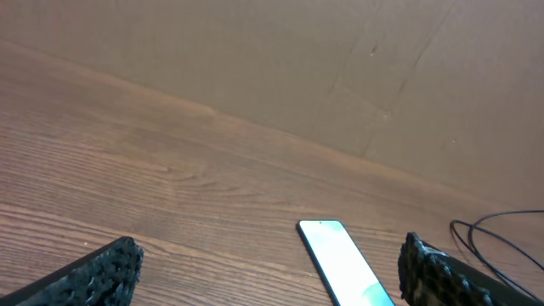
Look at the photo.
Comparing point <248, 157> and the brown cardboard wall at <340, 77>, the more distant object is the brown cardboard wall at <340, 77>.
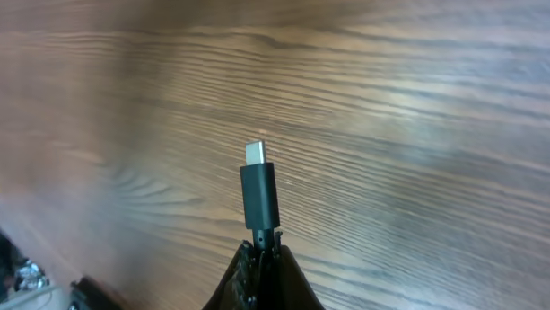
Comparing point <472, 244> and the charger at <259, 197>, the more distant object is point <472, 244>.
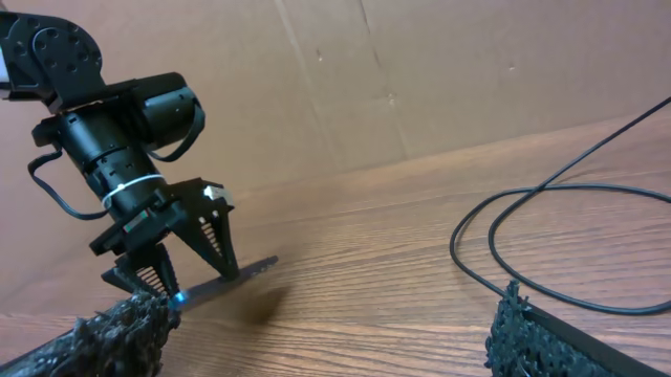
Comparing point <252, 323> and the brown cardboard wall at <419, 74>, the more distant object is the brown cardboard wall at <419, 74>.
